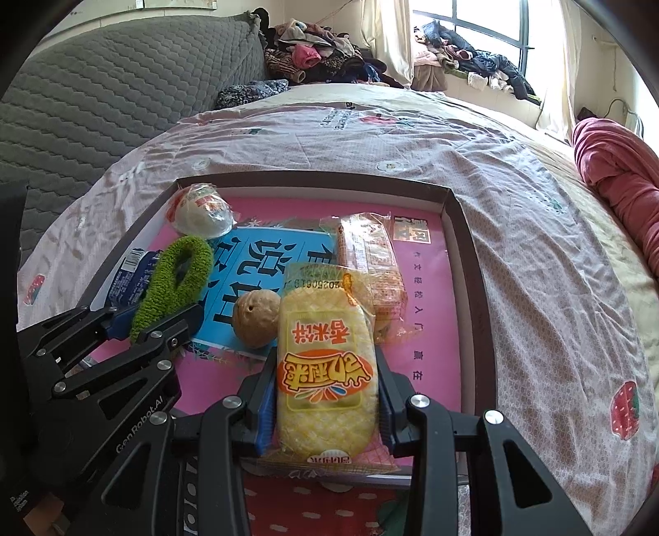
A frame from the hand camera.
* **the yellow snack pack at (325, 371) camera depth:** 9.2 cm
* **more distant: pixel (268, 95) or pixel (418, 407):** Pixel (268, 95)
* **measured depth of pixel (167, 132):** 50.7 cm
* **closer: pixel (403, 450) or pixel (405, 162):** Pixel (403, 450)
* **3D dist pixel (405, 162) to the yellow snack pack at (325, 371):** 28.8 cm
